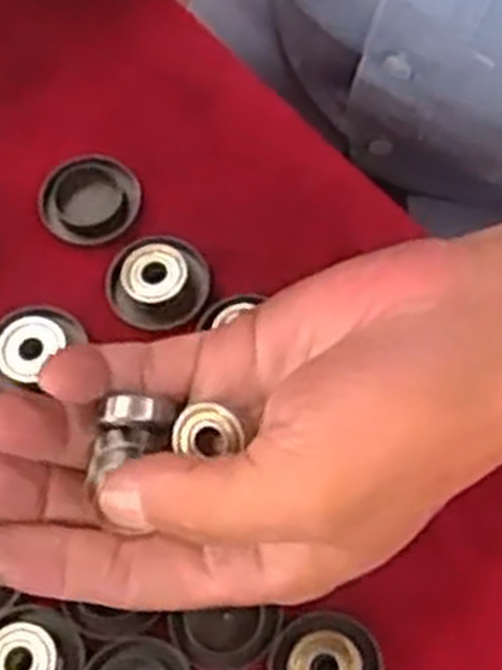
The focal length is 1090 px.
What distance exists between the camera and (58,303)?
0.38m

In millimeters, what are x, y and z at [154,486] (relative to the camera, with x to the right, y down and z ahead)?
(-23, 37, 272)

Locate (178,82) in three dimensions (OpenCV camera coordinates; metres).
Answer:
(-0.026, -0.094, 0.411)

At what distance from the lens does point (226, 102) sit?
1.339 ft

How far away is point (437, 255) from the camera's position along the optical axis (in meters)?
0.28

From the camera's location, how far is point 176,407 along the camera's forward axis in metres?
0.30

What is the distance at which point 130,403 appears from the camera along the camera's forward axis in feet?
0.98

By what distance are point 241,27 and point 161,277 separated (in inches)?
9.56

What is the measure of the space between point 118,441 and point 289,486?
0.07 m

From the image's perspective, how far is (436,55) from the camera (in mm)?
374

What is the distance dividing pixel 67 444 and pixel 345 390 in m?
0.09

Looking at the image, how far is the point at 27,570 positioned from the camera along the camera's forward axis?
0.30m

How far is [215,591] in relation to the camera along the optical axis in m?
0.29

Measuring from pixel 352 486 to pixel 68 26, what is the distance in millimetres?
242

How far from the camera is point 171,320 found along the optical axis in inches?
14.49

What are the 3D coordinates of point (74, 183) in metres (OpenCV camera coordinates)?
(-0.060, -0.053, 0.389)
